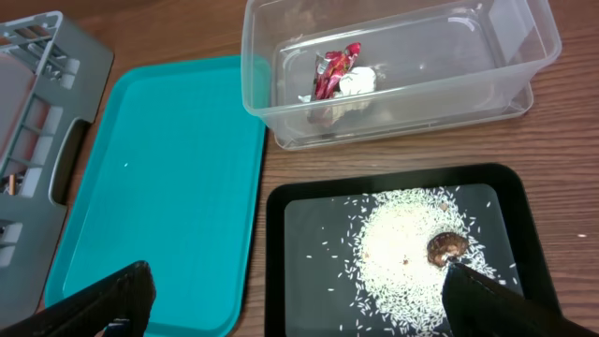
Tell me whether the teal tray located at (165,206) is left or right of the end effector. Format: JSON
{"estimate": "left"}

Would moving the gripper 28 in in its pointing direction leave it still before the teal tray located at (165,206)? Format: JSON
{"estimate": false}

